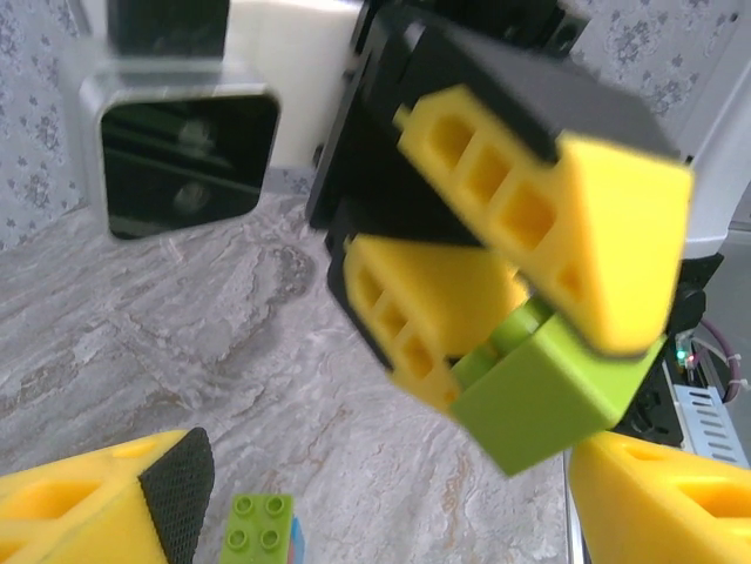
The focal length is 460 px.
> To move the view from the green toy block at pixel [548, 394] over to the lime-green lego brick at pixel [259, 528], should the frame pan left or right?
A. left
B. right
A
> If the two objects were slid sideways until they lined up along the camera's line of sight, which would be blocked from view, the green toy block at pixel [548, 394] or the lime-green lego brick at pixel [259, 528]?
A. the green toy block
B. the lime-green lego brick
B
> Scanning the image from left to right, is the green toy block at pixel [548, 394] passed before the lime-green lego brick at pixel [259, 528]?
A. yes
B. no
B
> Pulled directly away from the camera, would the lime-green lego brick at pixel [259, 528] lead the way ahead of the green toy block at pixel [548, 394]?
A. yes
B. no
A
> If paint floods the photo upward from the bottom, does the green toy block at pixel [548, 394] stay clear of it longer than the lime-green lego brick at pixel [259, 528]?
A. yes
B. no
A
